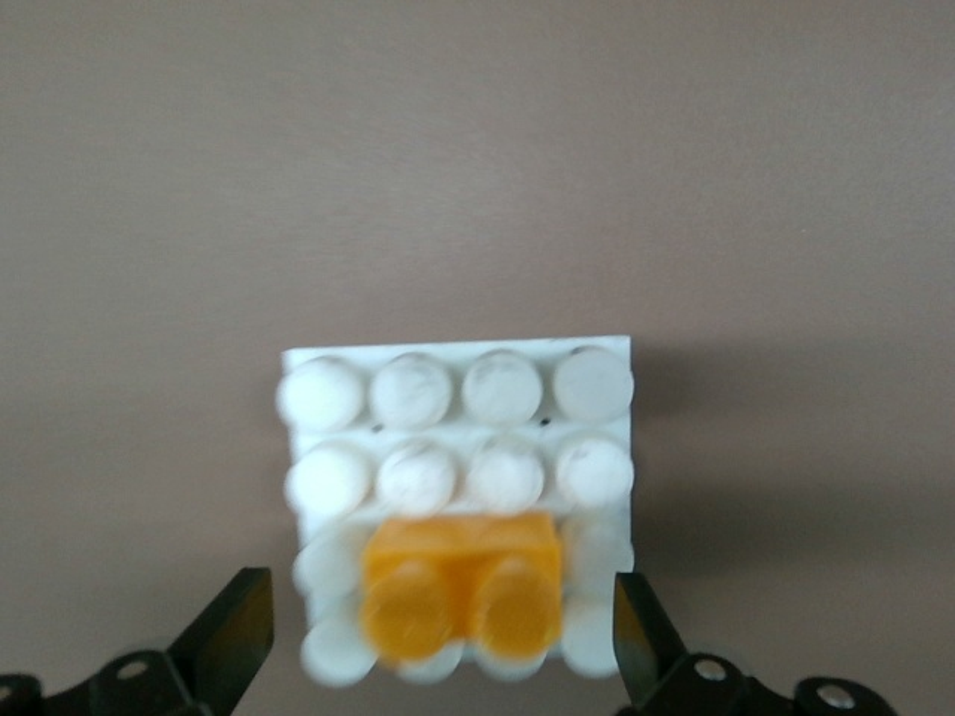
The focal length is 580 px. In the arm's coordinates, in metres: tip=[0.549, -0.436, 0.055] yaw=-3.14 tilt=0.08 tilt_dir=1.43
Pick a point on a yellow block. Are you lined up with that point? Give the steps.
Yellow block: pixel (463, 582)
Where the gripper would land: (452, 535)
Gap right in the picture ≈ 0.004 m
Gap up in the picture ≈ -0.013 m
Picture right, in the arm's axes = (cos(yaw), sin(yaw)) = (cos(-3.14), sin(-3.14)) = (-1.000, -0.002)
Picture up, in the arm's axes = (-sin(yaw), cos(yaw)) = (0.002, -1.000)
Move = gap right × picture right + gap up × picture up = 0.004 × (-1.000, -0.002) + (-0.013) × (0.002, -1.000) = (-0.004, 0.013) m
Goal = tip + move = (0.549, -0.436) + (-0.004, 0.013) = (0.545, -0.423) m
Length of the move = √((-0.004)² + 0.013²) = 0.014 m
Lined up (within 0.02 m)? 0.014 < 0.02, so yes
